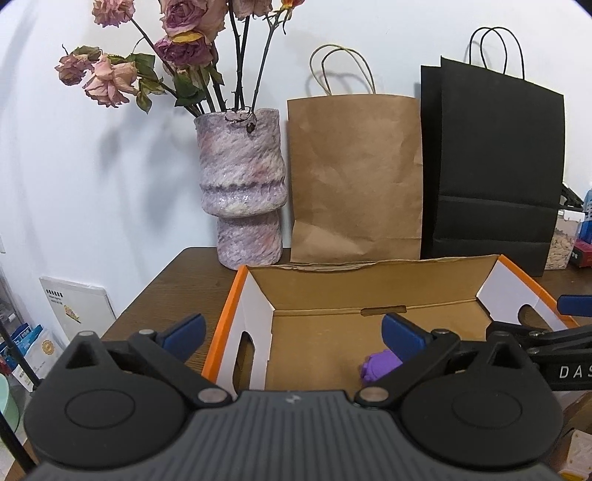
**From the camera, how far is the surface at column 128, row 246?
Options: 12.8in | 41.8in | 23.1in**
23.1in

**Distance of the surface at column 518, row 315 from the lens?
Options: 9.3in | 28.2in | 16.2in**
9.3in

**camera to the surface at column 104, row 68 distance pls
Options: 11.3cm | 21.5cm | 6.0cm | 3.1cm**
21.5cm

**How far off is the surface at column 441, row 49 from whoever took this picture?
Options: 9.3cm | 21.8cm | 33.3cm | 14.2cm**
33.3cm

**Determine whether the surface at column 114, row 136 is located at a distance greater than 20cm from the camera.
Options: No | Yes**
Yes

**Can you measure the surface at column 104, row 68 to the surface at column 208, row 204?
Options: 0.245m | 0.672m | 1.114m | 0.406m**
0.245m

